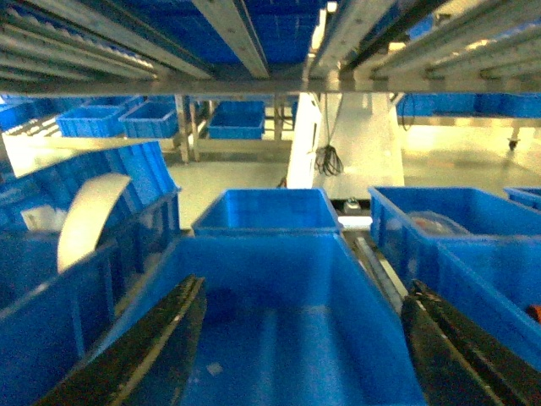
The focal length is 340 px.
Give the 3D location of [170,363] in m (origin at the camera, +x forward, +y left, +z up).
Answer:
(0.077, 0.024, -0.034)

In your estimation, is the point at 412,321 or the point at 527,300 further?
the point at 527,300

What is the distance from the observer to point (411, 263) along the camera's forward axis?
751mm

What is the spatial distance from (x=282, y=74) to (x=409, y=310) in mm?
811

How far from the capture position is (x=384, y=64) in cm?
73.2

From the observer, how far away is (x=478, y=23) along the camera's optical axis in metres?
0.43

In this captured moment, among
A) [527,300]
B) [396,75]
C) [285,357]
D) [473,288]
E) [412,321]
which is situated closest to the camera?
[412,321]

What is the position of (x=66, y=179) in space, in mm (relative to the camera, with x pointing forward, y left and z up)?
(695, 431, 66)

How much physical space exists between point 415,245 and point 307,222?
449 millimetres

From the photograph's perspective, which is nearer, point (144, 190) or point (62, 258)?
point (62, 258)

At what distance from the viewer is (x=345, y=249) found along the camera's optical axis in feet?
1.97

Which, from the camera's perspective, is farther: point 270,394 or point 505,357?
point 270,394

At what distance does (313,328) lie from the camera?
2.097ft

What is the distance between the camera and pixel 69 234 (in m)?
0.62

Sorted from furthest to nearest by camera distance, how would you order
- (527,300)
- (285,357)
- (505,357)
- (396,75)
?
(396,75) → (527,300) → (285,357) → (505,357)

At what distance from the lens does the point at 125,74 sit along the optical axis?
83.0cm

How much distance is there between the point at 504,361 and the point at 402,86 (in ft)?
3.00

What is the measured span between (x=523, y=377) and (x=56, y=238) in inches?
30.58

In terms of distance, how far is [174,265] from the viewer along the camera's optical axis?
603 mm

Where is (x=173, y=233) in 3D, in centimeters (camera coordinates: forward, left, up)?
(109.7, 33.2, -6.8)

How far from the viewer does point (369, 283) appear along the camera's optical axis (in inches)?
18.79

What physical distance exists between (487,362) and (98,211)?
26.10 inches

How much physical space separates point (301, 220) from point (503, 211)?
0.58m
